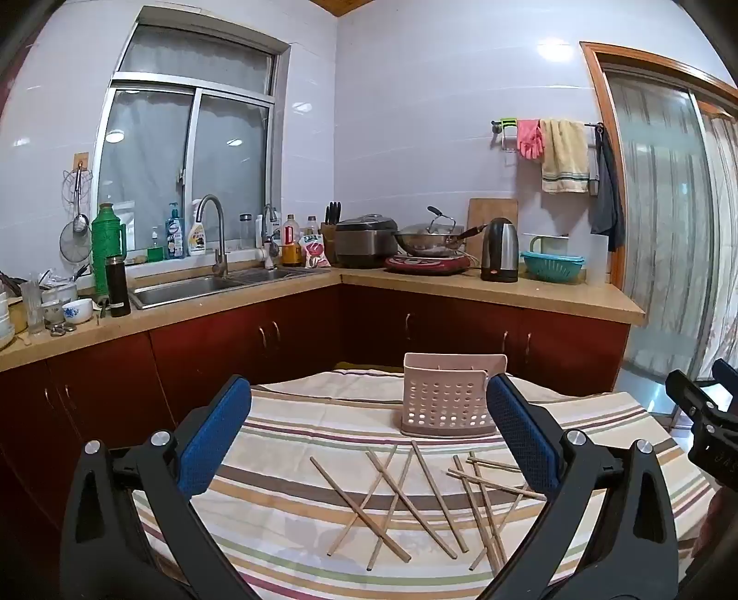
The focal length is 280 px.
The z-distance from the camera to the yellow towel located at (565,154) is 91.0 centimeters.
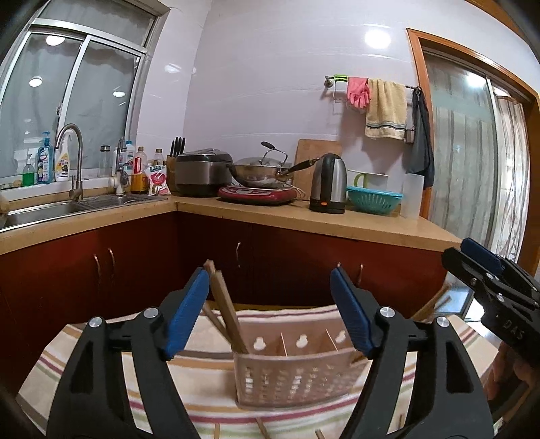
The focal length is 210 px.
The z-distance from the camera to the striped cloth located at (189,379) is 24.6 centimeters.
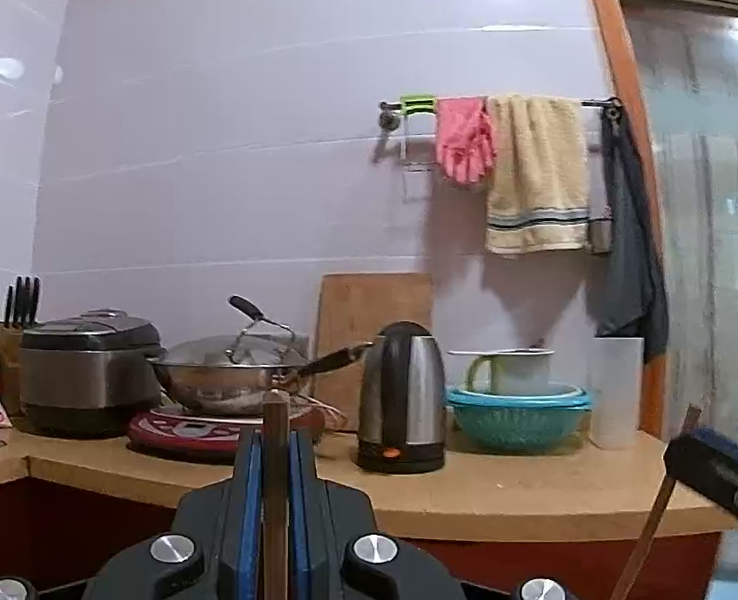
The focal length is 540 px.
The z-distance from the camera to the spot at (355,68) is 129.9 centimeters.
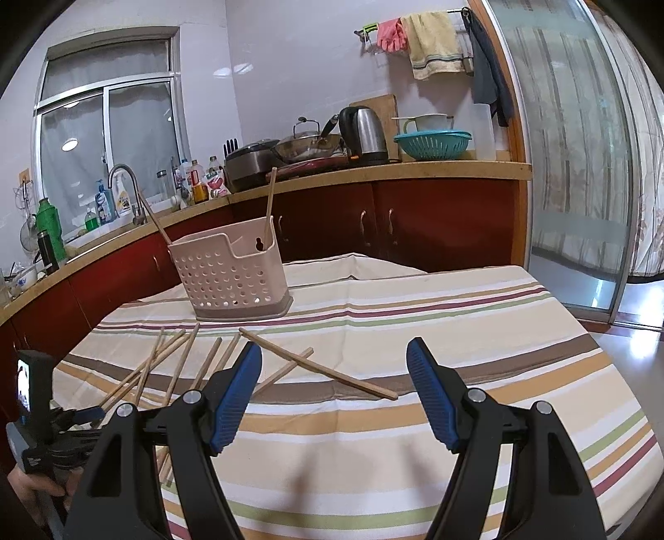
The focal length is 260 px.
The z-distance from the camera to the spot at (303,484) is 14.8 centimeters.
